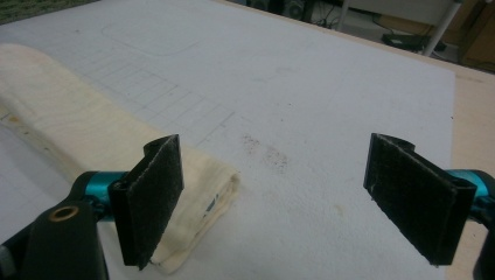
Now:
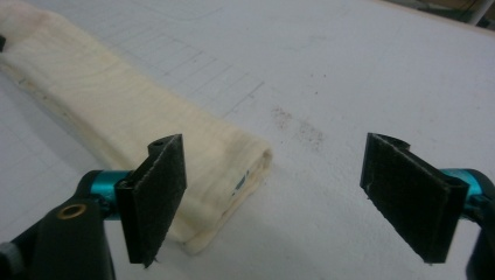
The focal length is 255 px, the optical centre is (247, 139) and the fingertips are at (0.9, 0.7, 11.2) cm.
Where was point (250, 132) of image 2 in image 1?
[221, 159]
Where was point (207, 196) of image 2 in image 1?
[181, 219]
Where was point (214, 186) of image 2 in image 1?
[187, 209]
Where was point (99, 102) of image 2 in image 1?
[82, 136]
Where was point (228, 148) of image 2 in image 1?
[201, 175]
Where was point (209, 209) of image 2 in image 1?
[183, 230]
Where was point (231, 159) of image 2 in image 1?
[203, 184]
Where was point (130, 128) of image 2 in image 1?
[111, 161]
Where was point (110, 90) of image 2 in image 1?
[92, 125]
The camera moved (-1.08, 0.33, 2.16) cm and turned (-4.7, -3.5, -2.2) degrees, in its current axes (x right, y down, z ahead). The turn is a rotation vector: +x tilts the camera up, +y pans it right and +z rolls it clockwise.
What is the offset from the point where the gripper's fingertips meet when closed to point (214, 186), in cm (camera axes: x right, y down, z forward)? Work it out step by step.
Match in image 1: (187, 209)
Lens distortion: small
With the camera's turn undone = (187, 209) rotated by (4.7, 3.5, 2.2) degrees = (202, 184)
Disparity in x = 202 - 214 = -12 px
Pixels from centre = 202 - 247 = -45 px
Depth = (focal length * move right - pixels from centre * move ahead) / disparity = (255 * (-1.08) - (-45) * 2.16) / (-12) = (-275.4 - (-97.2)) / (-12) = -178.2 / (-12) = 14.8 cm
Right of the camera = (x - centre x) * depth / focal length = (214 - 247) * 14.8 / 255 = -1.9 cm
Down from the camera = (y - centre y) * depth / focal length = (186 - 139) * 14.8 / 255 = 2.7 cm
Offset = (right, down, depth) - fingertips = (-1.9, 2.7, 14.8) - (0.9, 0.7, 11.2) = (-2.8, 2.0, 3.6) cm
Would the fingertips close on that exact spot? no
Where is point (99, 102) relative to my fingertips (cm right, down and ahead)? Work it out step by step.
Match in image 1: (82, 136)
Lens distortion: small
With the camera's turn undone = (82, 136) rotated by (4.7, 3.5, 2.2) degrees = (103, 110)
Disparity in y = 110 - 102 = 8 px, too small to triangulate
Depth ≈ 17.5 cm
Right of the camera = (x - centre x) * depth / focal length = (99 - 247) * 17.5 / 255 = -10.2 cm
Down from the camera = (y - centre y) * depth / focal length = (102 - 139) * 17.5 / 255 = -2.5 cm
Offset = (right, down, depth) - fingertips = (-10.2, -2.5, 17.5) - (0.9, 0.7, 11.2) = (-11.1, -3.2, 6.3) cm
Would the fingertips close on that exact spot? no
